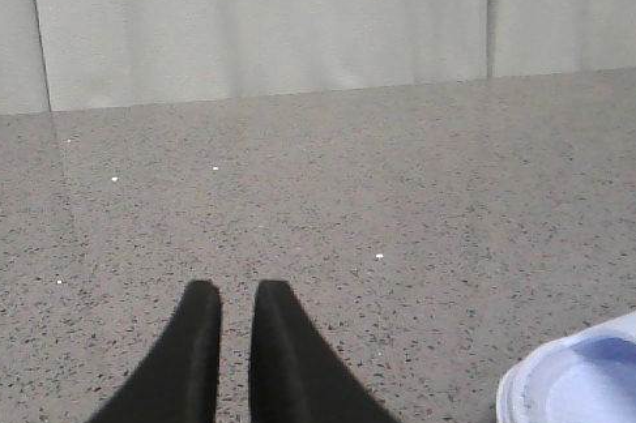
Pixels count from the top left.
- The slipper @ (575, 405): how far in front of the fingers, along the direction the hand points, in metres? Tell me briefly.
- 0.06 meters more.
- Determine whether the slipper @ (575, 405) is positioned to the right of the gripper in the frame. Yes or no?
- Yes
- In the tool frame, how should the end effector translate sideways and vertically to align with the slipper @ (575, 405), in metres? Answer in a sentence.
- Move the gripper 0.11 meters to the right and 0.08 meters down.
